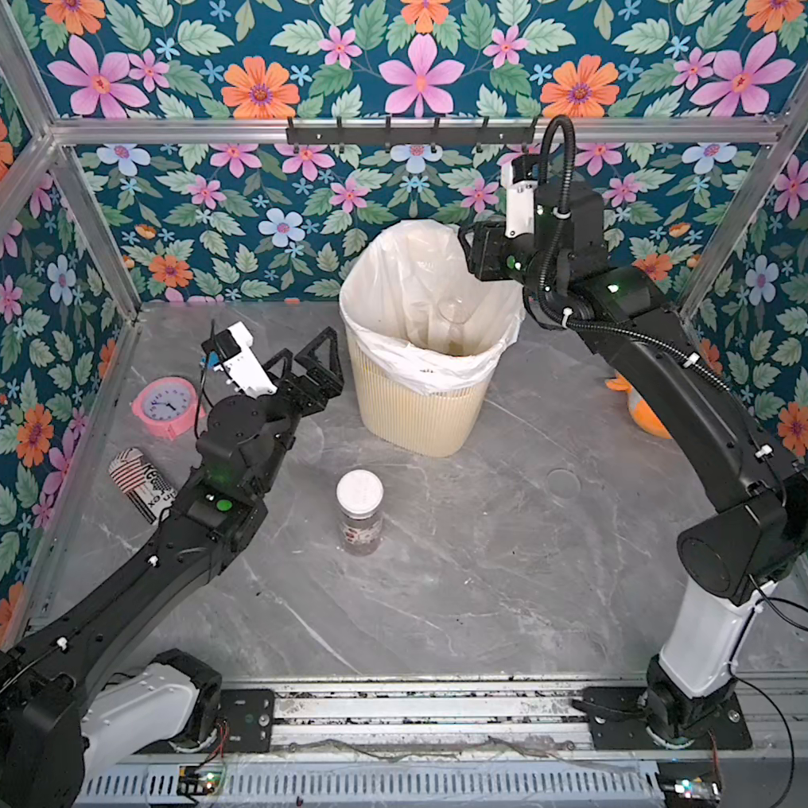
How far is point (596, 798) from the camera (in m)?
0.70
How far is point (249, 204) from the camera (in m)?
1.07
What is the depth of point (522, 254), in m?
0.66
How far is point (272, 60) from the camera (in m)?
0.88
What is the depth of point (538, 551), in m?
0.90
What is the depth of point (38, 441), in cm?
95.9
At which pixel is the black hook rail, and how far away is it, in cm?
(340, 134), 94.5 cm
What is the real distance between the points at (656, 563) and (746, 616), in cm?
35.5
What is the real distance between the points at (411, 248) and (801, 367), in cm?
66.2
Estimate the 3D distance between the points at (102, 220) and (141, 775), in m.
0.89
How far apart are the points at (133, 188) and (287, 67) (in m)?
0.37
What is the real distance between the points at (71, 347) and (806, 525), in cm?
110.0
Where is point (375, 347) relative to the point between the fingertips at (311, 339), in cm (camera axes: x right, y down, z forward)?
8.3, 1.0, 2.5
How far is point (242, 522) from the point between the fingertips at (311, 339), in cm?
25.4
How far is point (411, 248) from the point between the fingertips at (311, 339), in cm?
27.4
